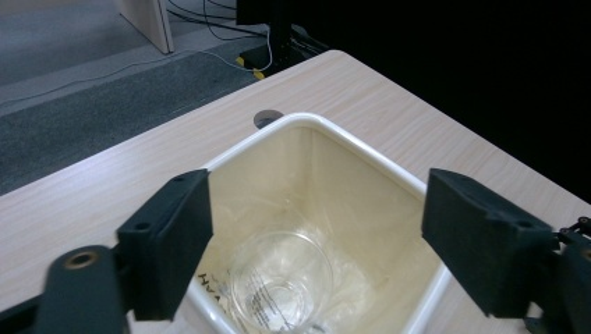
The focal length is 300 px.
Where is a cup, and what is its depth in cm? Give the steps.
Location: (279, 270)
Edge pixels: (230, 281), (332, 281)
Span in pixels = 332 − 230 = 102 px
Real span ≈ 10.0 cm
Distance from the camera = focal length × real span / span in pixels = 300 × 10.0 / 102 = 29.4 cm
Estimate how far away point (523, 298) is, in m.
0.068
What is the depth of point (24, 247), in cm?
29.6
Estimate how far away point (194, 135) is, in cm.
41.3
